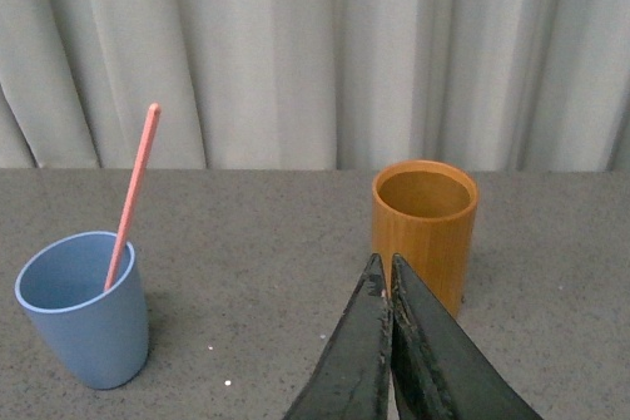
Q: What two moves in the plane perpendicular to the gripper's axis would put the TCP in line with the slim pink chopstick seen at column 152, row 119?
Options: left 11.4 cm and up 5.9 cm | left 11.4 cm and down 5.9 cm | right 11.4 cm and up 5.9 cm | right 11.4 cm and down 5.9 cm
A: left 11.4 cm and down 5.9 cm
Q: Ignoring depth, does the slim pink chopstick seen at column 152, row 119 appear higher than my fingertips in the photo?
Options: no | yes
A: yes
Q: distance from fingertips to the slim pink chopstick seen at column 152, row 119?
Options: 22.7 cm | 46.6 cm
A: 22.7 cm
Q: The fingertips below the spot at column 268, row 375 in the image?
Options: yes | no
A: no
